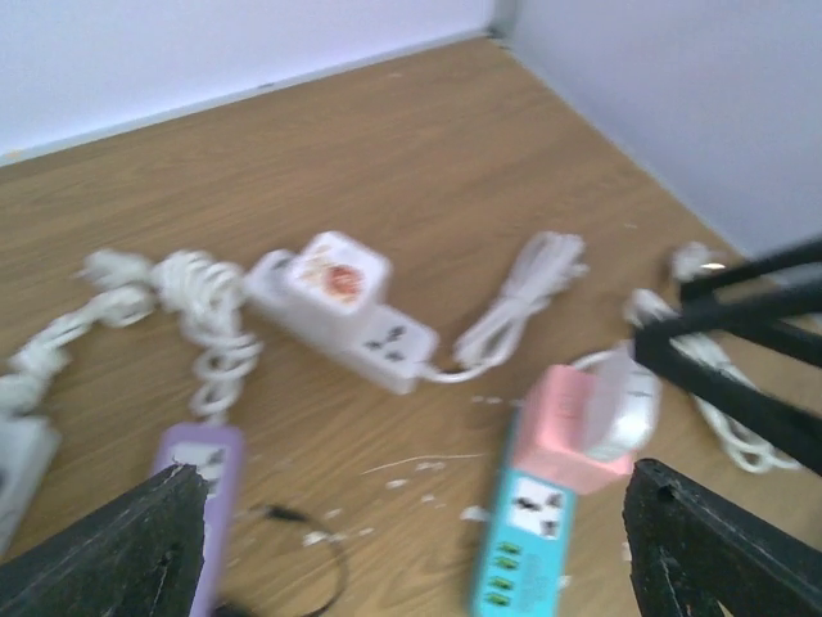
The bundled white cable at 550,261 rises 0.05 m from the table.
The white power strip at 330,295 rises 0.09 m from the table.
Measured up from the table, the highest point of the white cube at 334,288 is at 0.09 m.
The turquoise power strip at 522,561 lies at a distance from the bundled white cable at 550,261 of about 0.25 m.
